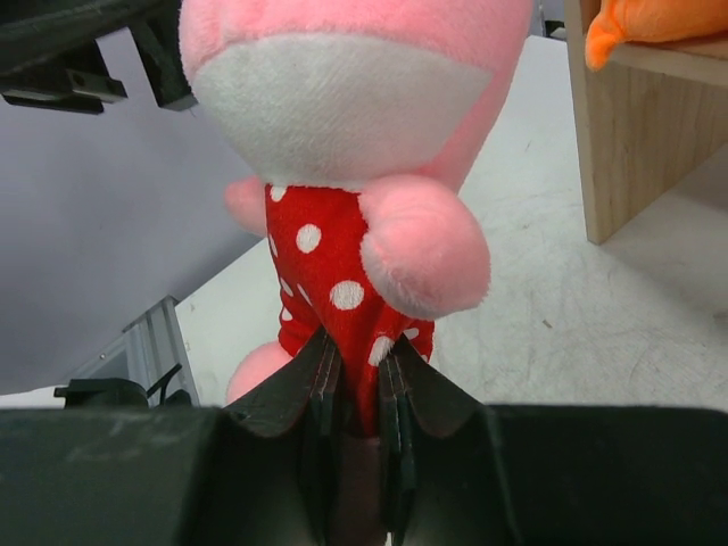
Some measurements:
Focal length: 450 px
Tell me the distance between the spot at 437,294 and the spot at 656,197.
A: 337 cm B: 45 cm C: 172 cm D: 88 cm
B
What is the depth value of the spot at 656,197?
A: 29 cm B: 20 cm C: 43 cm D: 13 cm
C
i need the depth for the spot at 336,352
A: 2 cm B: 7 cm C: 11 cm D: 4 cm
C
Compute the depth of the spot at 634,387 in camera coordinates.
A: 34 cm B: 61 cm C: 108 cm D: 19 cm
A
